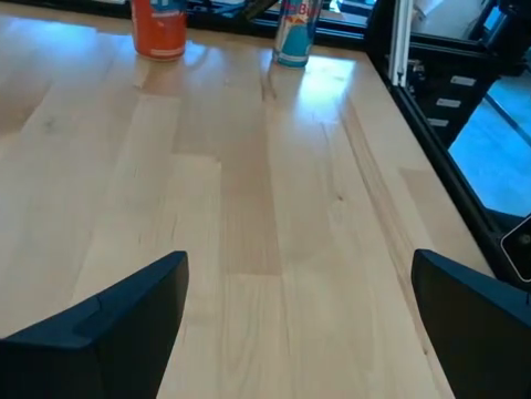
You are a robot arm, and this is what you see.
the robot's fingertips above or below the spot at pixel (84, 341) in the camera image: above
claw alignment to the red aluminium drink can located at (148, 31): 147 mm to the left, 105 mm up
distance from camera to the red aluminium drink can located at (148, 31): 438 mm
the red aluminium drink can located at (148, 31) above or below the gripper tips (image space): above
